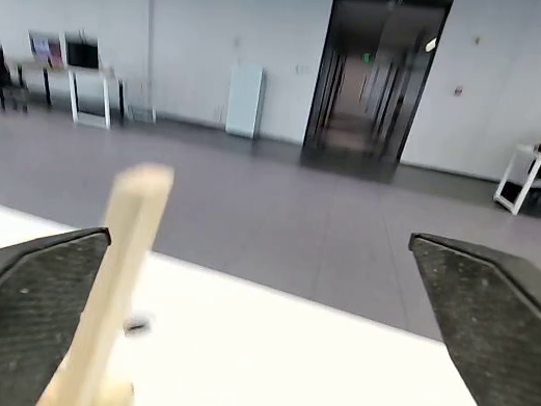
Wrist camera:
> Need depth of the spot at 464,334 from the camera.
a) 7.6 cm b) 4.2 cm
a) 7.6 cm
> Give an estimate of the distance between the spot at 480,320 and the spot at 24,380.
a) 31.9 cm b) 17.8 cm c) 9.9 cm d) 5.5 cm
c) 9.9 cm
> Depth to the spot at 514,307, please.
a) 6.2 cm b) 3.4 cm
a) 6.2 cm
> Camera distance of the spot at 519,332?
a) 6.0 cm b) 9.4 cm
a) 6.0 cm
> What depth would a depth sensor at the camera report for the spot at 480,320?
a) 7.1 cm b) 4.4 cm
a) 7.1 cm
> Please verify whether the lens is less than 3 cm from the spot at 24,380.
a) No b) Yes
a) No
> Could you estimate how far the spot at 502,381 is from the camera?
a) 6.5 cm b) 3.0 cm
a) 6.5 cm
